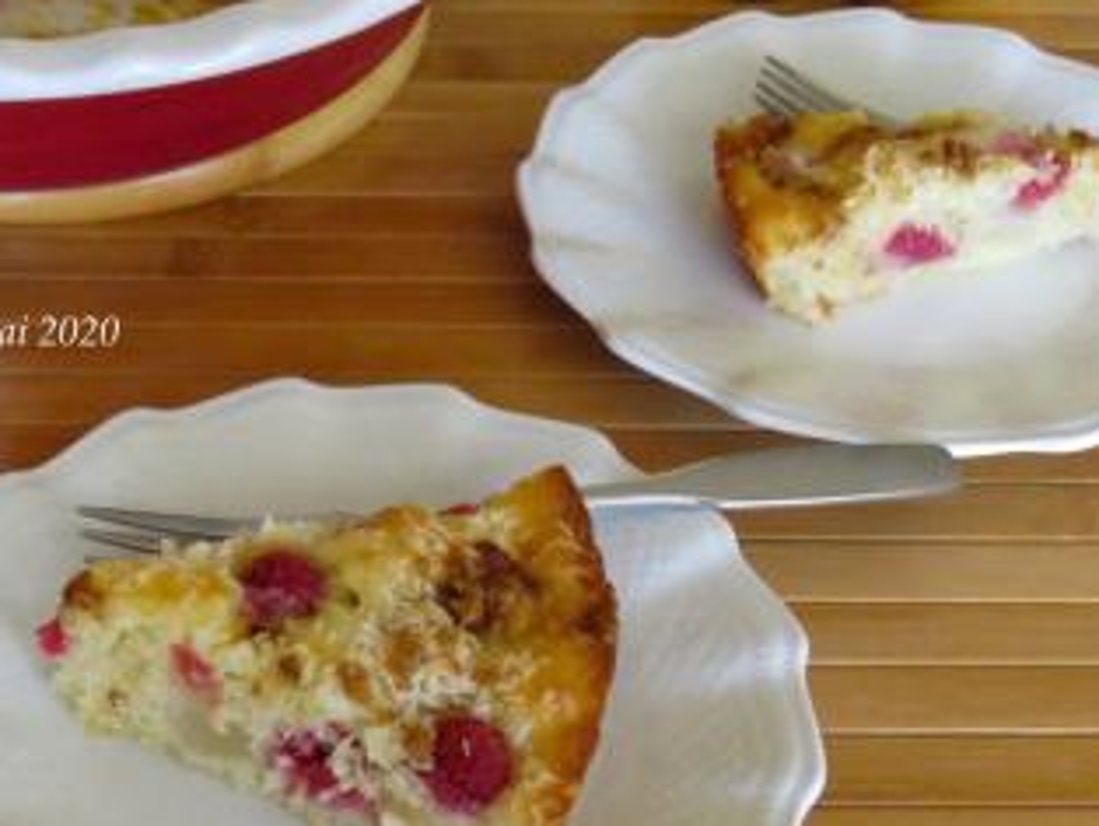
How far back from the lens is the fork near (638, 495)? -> 0.626m
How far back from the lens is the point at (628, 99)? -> 0.759m
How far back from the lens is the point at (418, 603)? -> 0.591m
